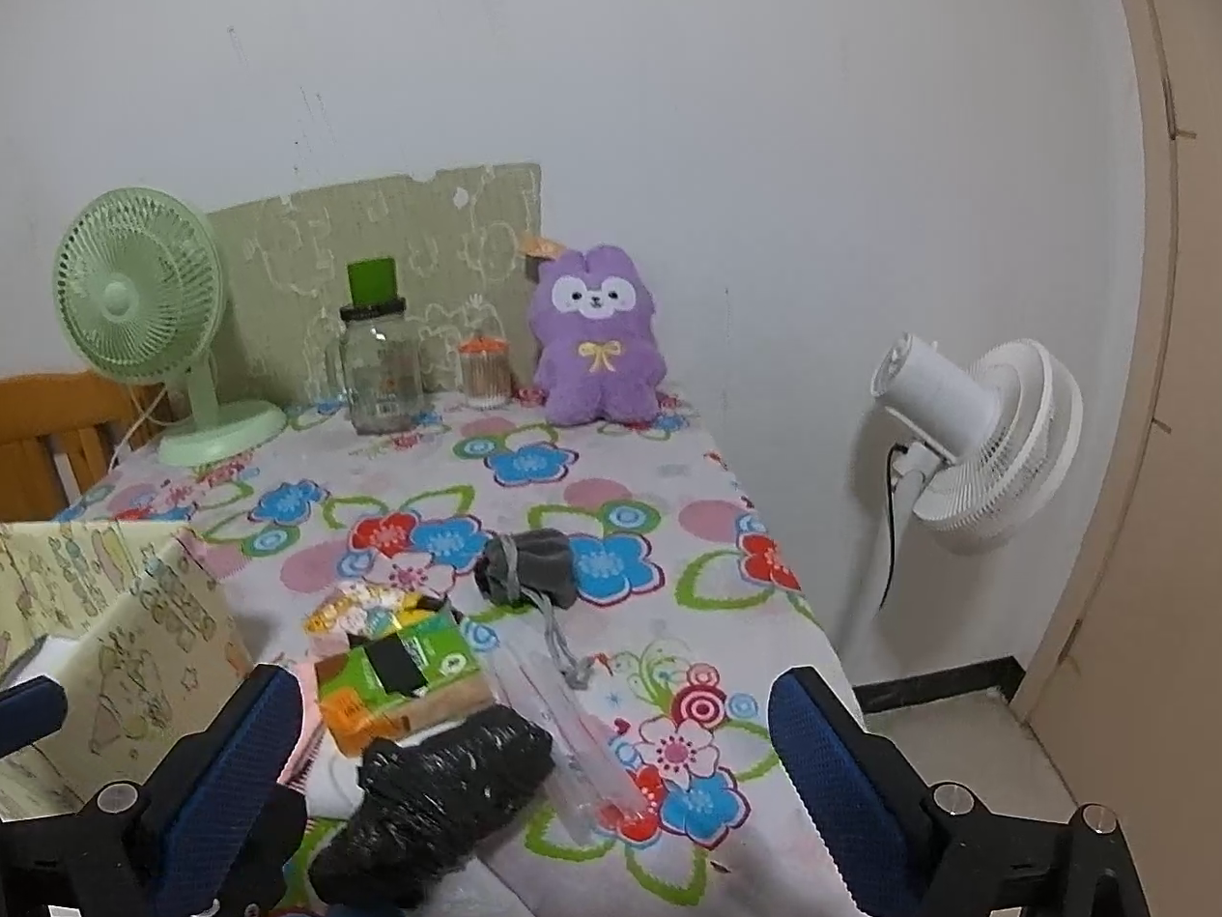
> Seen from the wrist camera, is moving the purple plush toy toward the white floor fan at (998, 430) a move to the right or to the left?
right
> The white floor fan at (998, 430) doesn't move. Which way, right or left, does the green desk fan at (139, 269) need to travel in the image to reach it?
right
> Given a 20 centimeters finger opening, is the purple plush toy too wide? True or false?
False
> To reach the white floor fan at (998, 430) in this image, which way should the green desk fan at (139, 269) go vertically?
down
